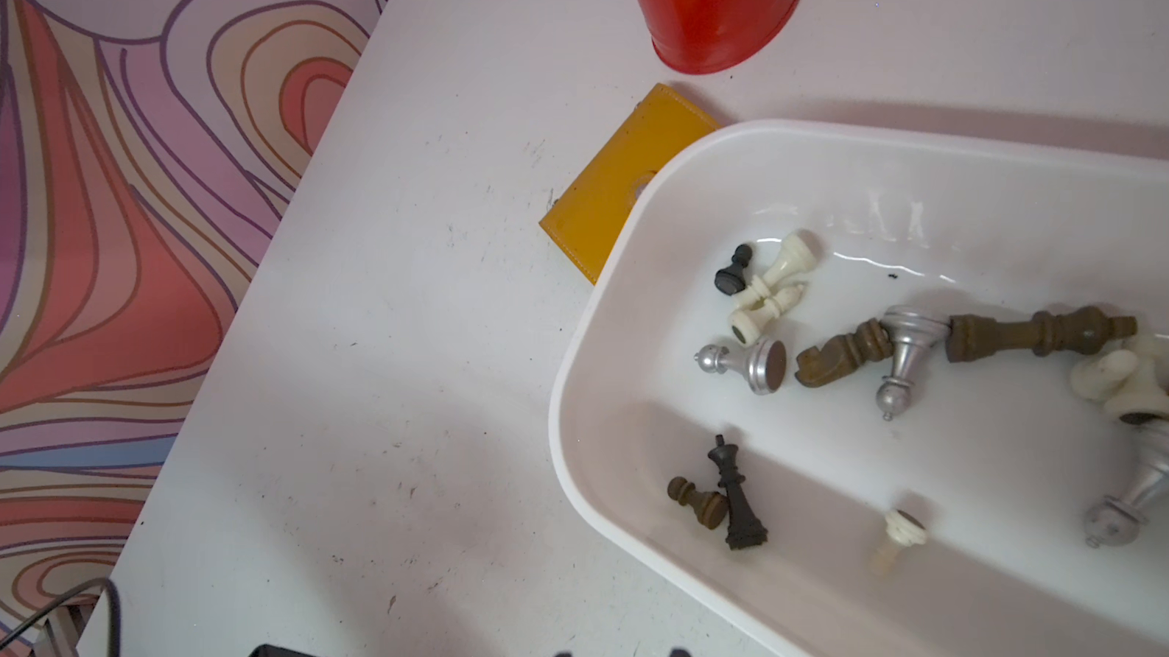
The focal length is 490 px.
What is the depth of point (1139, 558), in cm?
16.8
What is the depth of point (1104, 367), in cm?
17.2
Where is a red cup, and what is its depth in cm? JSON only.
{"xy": [718, 1], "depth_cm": 26.8}
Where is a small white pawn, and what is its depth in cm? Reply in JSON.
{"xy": [748, 324], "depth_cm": 23.7}
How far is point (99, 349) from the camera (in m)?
0.455
